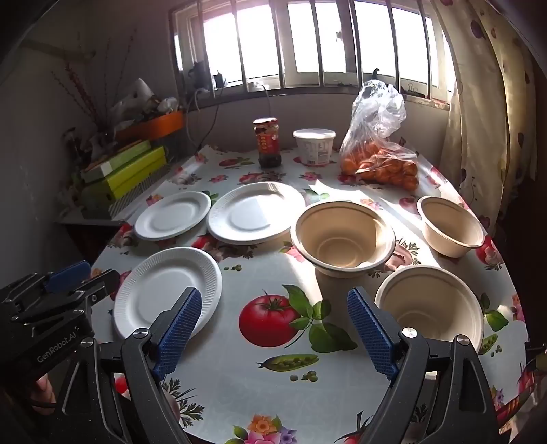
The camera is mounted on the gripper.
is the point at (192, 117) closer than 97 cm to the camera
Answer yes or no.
Yes
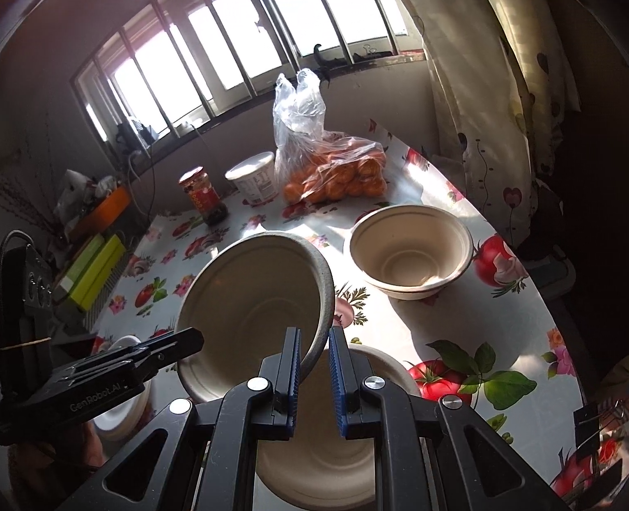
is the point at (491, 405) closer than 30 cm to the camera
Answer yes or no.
Yes
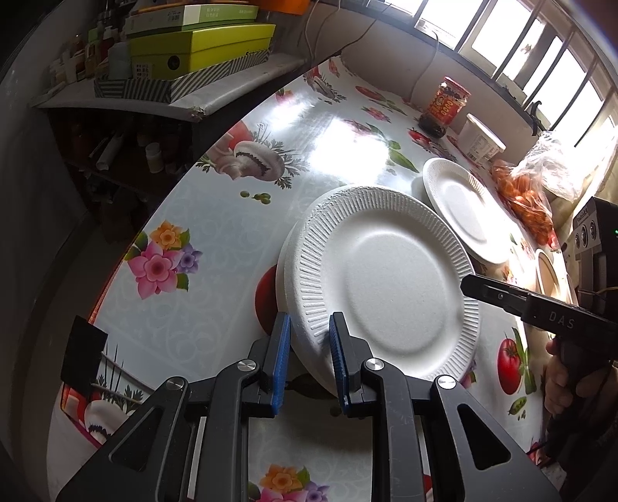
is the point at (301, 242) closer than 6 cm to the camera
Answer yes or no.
No
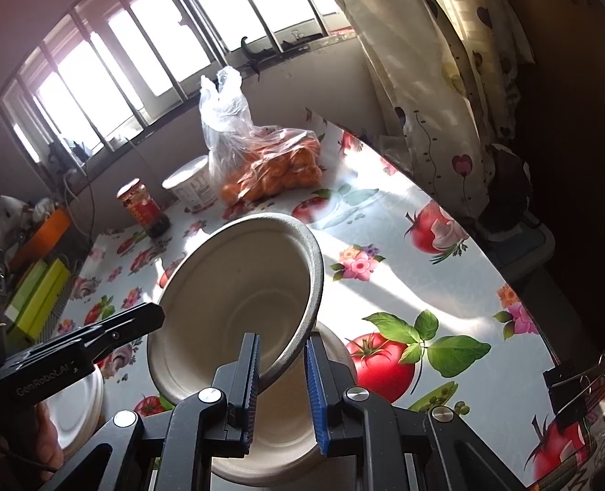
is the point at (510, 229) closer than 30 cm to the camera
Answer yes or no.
No
